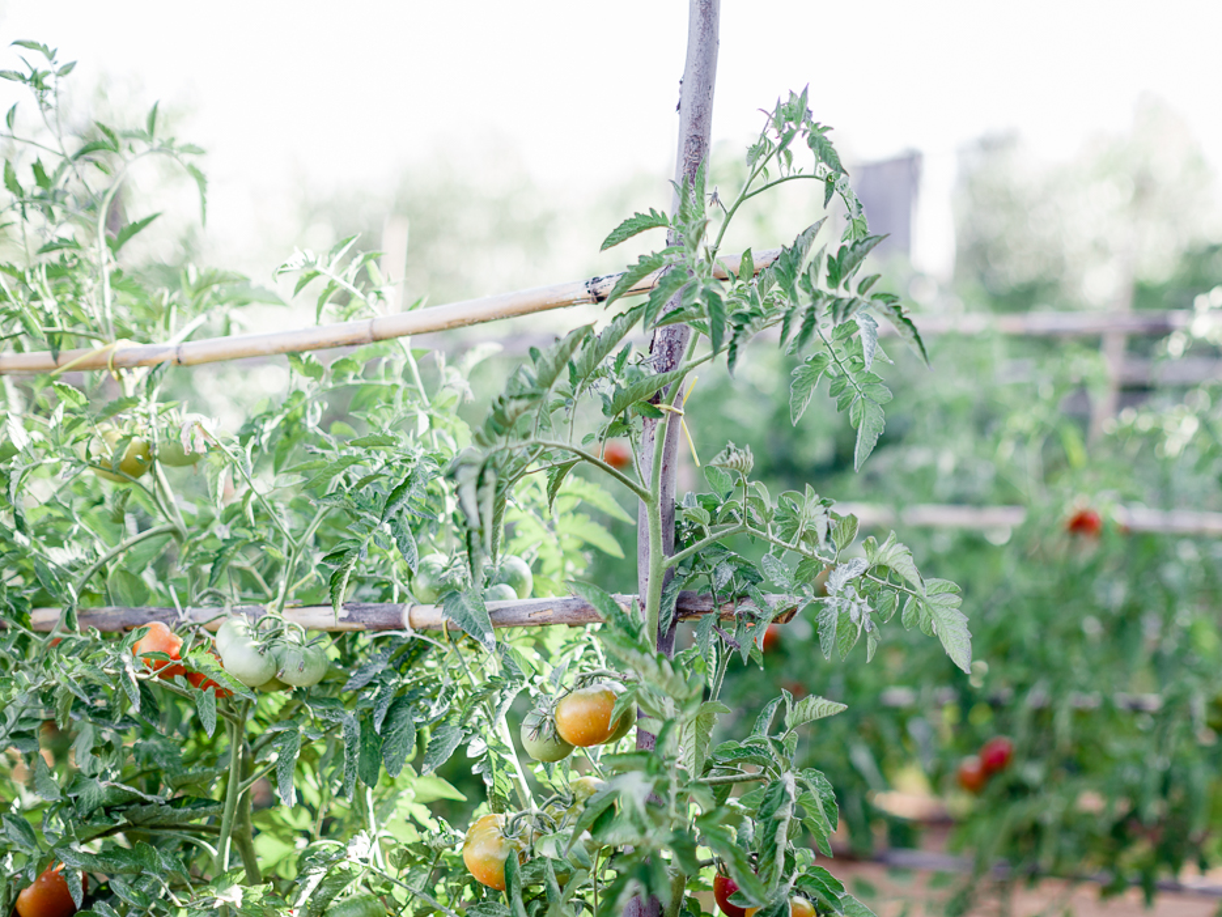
[INFO] the bamboo cane near (381, 612) depth estimate: 136 cm
[INFO] camera range to the green stem near (598, 465): 110 cm
